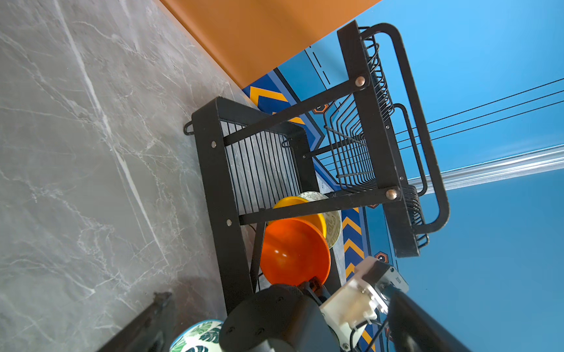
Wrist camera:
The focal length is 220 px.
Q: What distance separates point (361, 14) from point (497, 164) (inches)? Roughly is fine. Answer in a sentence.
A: A string stretched from point (361, 14) to point (497, 164) would measure 24 inches.
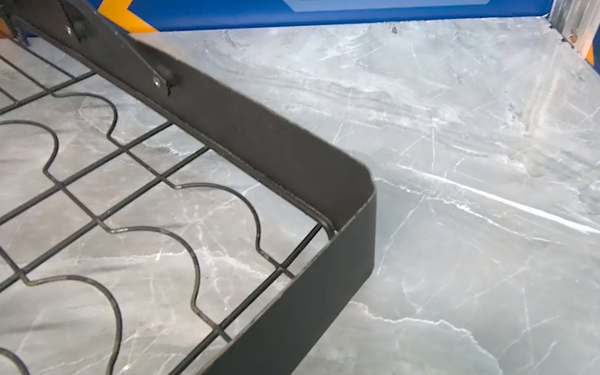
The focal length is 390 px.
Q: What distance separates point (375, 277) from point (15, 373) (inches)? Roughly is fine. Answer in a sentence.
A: A string stretched from point (375, 277) to point (15, 373) would measure 6 inches.
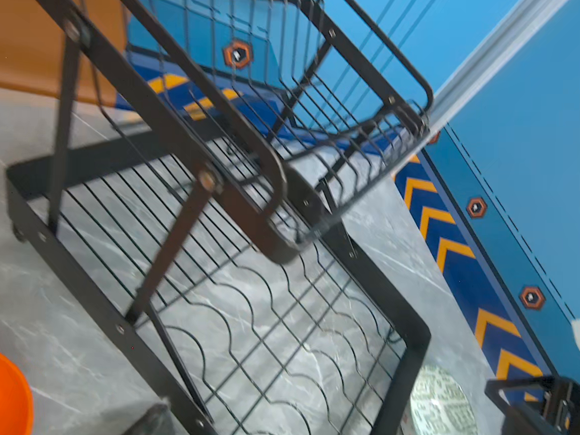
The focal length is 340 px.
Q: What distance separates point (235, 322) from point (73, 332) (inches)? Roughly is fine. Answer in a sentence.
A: A string stretched from point (235, 322) to point (73, 332) would measure 6 inches.
